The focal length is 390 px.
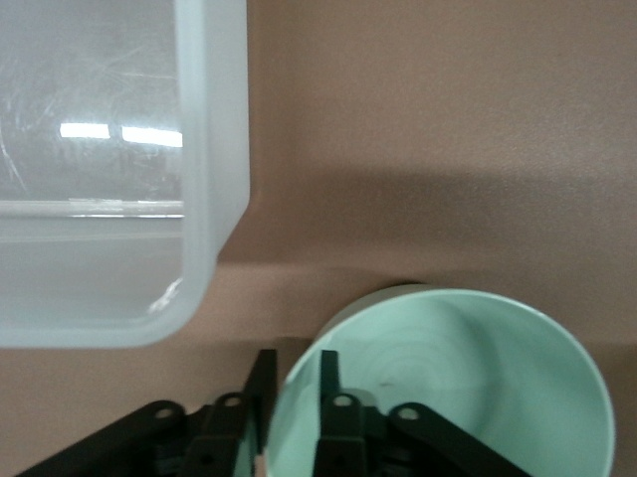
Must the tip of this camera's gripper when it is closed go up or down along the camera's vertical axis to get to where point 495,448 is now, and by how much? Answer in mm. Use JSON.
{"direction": "down", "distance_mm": 24}

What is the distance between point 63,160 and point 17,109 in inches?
0.97

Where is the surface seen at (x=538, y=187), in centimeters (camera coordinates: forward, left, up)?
(16.0, -9.1, 2.3)

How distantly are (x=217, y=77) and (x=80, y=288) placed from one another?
2.04 inches

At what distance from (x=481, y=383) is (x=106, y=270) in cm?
15.0

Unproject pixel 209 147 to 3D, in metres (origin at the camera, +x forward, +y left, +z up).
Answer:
(0.063, 0.018, 0.016)

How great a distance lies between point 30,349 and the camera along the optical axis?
0.167 metres

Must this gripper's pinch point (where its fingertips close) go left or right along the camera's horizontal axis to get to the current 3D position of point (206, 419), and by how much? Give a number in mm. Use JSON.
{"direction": "left", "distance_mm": 23}

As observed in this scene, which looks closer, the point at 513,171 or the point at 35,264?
the point at 35,264

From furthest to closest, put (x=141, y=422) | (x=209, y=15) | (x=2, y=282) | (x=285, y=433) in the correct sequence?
(x=285, y=433)
(x=141, y=422)
(x=2, y=282)
(x=209, y=15)

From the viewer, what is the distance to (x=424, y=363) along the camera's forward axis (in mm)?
167

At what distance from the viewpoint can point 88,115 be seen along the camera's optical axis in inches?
5.95

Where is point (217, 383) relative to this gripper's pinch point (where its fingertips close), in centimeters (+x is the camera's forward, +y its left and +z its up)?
(0.7, 3.6, -0.1)

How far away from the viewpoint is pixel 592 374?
12.8 centimetres

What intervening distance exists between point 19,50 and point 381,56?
139 millimetres

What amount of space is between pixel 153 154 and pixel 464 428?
17.7 cm

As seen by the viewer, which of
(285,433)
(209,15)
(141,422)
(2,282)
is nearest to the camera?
(209,15)

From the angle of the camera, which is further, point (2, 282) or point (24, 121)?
point (24, 121)

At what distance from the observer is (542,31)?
0.491ft

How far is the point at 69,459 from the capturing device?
9.1 centimetres

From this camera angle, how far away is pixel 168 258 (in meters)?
0.108

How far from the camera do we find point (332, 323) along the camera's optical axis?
153mm

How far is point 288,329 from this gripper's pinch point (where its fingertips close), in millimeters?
25

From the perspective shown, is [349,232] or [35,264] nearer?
[35,264]

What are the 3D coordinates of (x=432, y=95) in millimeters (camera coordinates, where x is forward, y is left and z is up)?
(153, -44, 59)

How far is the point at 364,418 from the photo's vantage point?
11.4 centimetres

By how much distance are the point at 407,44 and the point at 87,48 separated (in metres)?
0.124
